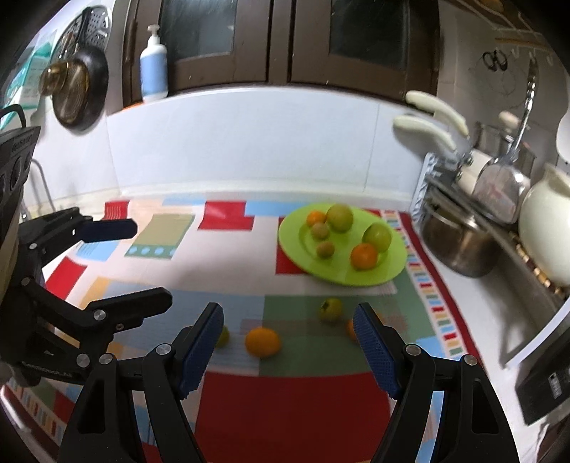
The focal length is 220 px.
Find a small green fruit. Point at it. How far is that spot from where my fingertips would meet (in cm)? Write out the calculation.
Where the fingertips would meet: at (290, 305), depth ≈ 12.9 cm
Small green fruit: at (331, 309), depth ≈ 23.9 cm
Ahead = object depth - fingertip depth = 23.9 - 12.9 = 11.0 cm
Right of the fingertips ≈ 4.8 cm
Down from the fingertips ≈ 3.7 cm
Straight-line distance = √(ahead² + right² + down²) = √(11.0² + 4.8² + 3.7²) = 12.6 cm
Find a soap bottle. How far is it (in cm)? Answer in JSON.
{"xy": [151, 82], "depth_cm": 29.0}
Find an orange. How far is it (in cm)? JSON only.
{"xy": [262, 341], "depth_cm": 20.2}
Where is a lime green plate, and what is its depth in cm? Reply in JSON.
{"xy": [298, 242], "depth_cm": 35.4}
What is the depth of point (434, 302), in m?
0.273
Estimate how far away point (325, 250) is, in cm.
32.6
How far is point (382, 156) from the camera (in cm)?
40.5
